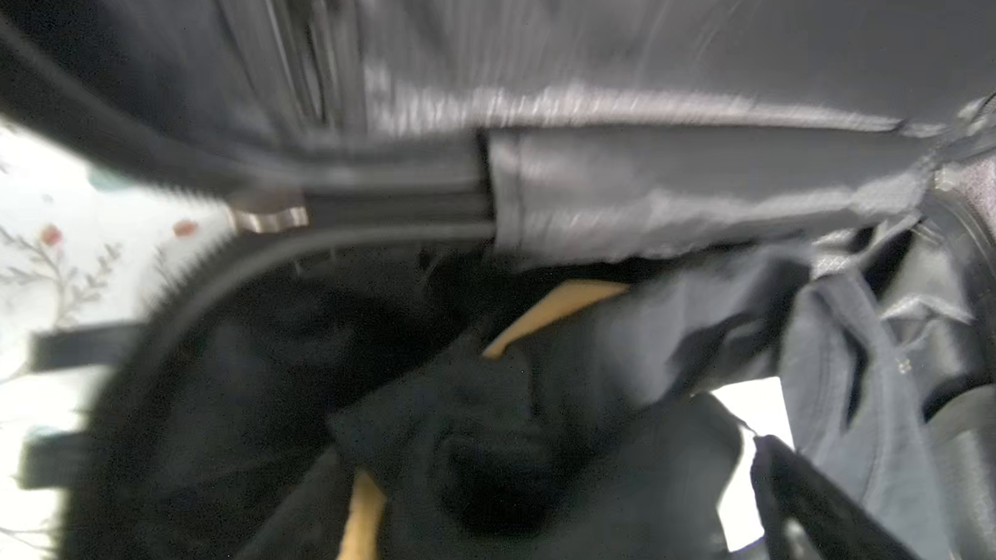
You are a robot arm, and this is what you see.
Give the depth of the tan cloth at pixel (352, 557) relative to the camera. (Unit: m) Format: JSON
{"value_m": 0.094}
Operator question: how far should I jog the arm left/right and up/down to center on the tan cloth at pixel (352, 557) (m)? Format: JSON Positive means right and down.
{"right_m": -0.045, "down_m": 0.018}
